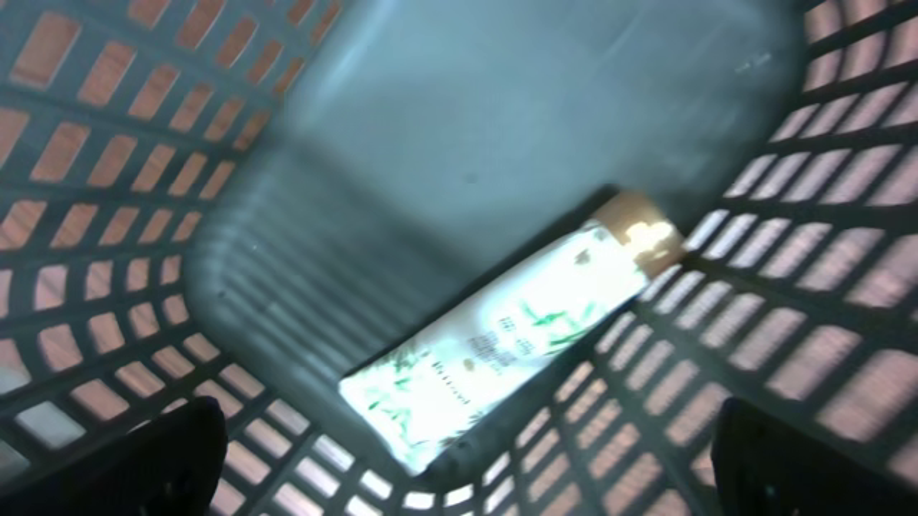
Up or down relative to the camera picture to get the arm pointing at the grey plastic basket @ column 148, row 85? up
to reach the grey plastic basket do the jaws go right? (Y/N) N.
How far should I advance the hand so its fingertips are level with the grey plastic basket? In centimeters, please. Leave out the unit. 14
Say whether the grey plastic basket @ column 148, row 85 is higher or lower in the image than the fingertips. Higher.
